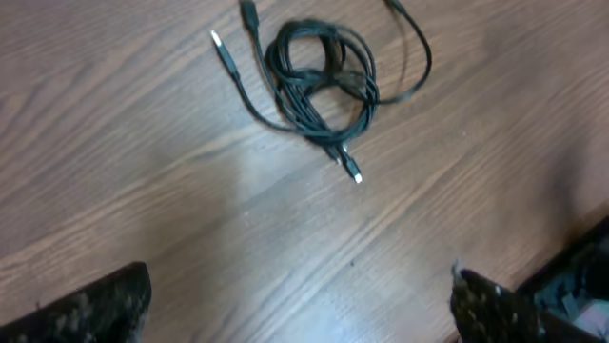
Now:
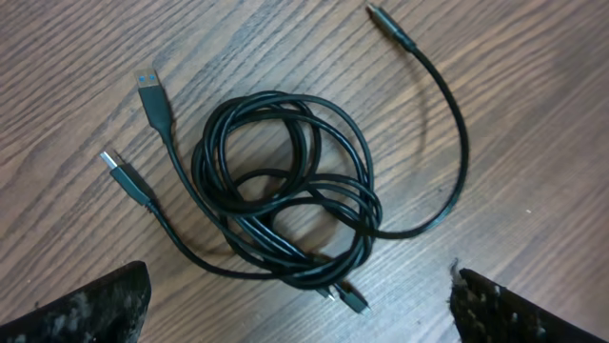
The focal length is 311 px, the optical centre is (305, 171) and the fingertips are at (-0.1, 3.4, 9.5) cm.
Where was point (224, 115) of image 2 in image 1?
[291, 26]
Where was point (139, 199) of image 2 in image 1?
[230, 67]
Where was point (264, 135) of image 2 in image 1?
[309, 49]
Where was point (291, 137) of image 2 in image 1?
[325, 51]
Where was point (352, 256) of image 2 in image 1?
[356, 125]
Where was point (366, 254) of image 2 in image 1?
[367, 125]
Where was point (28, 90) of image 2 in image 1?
out of view
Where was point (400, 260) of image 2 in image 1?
[383, 149]
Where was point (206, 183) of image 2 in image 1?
[277, 62]
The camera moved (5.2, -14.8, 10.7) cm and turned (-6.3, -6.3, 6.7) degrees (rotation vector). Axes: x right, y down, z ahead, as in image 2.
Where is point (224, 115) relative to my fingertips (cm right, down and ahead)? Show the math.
Match in image 1: (291, 26)
Lens distortion: small
Without the rotation = (291, 26) rotated by (6.3, 6.3, -6.7) degrees = (305, -17)
Parallax in y = -17 - 115 = -132 px
Pixels from centre = -17 - 171 = -188 px
Depth = (focal length × move down - pixels from centre × move ahead) / parallax = (311 × (-14.8) - (-188) × 10.7) / (-132) = (-4602.8 - (-2011.6)) / (-132) = -2591.2 / (-132) = 19.6 cm
Right of the camera = (x - centre x) × depth / focal length = (224 - 305) × 19.6 / 311 = -5.1 cm
Down from the camera = (y - centre y) × depth / focal length = (115 - 171) × 19.6 / 311 = -3.5 cm
From the fingertips = (right, down, depth) - fingertips = (-5.1, -3.5, 19.6) - (-0.1, 3.4, 9.5) = (-5.0, -6.9, 10.1) cm
Between the fingers? no
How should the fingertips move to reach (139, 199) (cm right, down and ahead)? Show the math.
Match in image 1: (230, 67)
Lens distortion: small
Without the rotation = (230, 67) rotated by (6.3, 6.3, -6.7) degrees = (249, 38)
Parallax in y = 38 - 199 = -161 px
Pixels from centre = 38 - 171 = -133 px
Depth = (focal length × move down - pixels from centre × move ahead) / parallax = (311 × (-14.8) - (-133) × 10.7) / (-161) = (-4602.8 - (-1423.1)) / (-161) = -3179.7 / (-161) = 19.7 cm
Right of the camera = (x - centre x) × depth / focal length = (139 - 305) × 19.7 / 311 = -10.5 cm
Down from the camera = (y - centre y) × depth / focal length = (199 - 171) × 19.7 / 311 = 1.8 cm
From the fingertips = (right, down, depth) - fingertips = (-10.5, 1.8, 19.7) - (-0.1, 3.4, 9.5) = (-10.4, -1.6, 10.2) cm
Between the fingers? no
